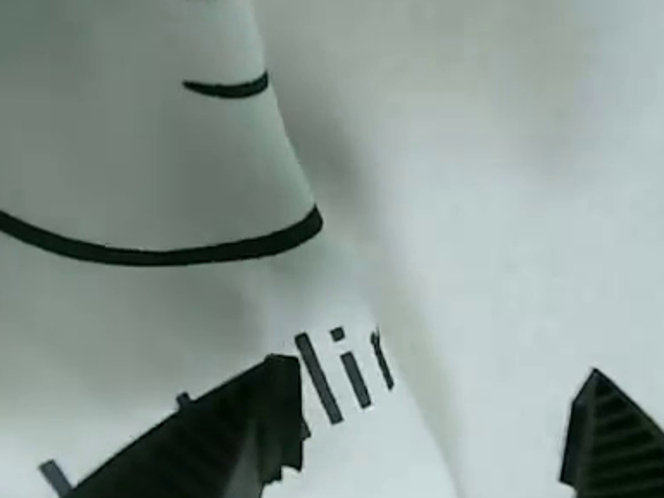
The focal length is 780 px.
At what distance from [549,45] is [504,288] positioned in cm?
4.9

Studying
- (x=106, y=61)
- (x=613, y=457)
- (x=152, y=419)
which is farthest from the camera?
(x=152, y=419)

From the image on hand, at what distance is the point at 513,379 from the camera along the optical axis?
169 millimetres

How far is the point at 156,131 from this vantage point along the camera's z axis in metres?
0.132

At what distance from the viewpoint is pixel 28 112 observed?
125mm

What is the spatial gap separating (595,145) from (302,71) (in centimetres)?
6.1

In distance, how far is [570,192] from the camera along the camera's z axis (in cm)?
15.7

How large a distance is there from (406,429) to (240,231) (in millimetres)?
59

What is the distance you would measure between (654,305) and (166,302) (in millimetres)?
106

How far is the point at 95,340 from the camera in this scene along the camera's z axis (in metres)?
0.141

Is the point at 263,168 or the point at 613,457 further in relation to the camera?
the point at 263,168

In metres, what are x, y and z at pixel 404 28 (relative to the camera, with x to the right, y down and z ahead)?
(0.013, -0.039, 0.139)

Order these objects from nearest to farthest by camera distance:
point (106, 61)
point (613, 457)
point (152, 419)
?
point (613, 457) < point (106, 61) < point (152, 419)

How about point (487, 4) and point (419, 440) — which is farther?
point (419, 440)

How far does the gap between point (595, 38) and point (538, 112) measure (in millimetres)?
17

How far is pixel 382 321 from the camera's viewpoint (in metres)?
0.157

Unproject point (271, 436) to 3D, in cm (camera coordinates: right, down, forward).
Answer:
(-1.0, 3.0, 12.2)

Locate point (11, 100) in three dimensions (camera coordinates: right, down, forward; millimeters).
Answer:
(-50, -23, 124)

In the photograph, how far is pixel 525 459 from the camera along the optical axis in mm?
177

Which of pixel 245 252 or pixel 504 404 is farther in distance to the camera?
pixel 504 404

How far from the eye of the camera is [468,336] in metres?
0.163

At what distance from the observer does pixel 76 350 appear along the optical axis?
0.462 feet
